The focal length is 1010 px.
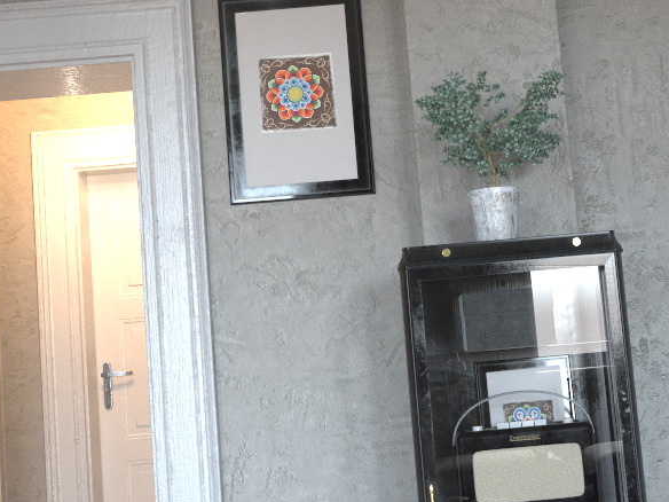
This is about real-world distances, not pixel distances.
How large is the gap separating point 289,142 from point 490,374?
1111 millimetres

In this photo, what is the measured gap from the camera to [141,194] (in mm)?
3295

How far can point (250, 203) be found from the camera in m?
3.25

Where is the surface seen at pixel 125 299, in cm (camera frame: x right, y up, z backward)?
(-105, -24, -528)

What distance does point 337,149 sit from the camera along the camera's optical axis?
10.6 feet

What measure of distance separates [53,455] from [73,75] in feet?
7.52

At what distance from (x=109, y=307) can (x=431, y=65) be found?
9.12 ft

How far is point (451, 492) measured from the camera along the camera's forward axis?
8.27ft

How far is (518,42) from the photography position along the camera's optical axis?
9.94 feet

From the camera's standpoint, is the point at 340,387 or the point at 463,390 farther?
the point at 340,387

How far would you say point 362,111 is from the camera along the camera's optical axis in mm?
3243

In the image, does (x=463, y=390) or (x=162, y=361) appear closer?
(x=463, y=390)

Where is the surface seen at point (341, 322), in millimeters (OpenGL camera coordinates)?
(25, -224, -3201)

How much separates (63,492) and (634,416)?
11.0 ft

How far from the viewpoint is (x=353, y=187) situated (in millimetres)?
3225

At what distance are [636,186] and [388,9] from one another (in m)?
0.98

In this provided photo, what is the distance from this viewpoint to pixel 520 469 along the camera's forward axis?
8.24ft

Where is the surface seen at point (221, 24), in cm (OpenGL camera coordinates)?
(-36, 73, -330)

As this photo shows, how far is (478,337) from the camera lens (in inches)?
100

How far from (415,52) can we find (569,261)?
0.88 metres

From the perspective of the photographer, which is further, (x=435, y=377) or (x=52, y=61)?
(x=52, y=61)
